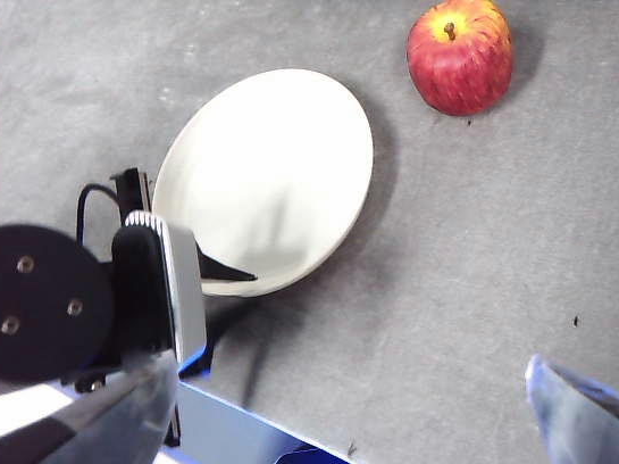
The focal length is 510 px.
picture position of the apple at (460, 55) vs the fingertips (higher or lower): higher
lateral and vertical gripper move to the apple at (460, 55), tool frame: right 6.7cm / up 8.2cm
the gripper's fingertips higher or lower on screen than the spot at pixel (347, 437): higher
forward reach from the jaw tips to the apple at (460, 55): 24.0cm
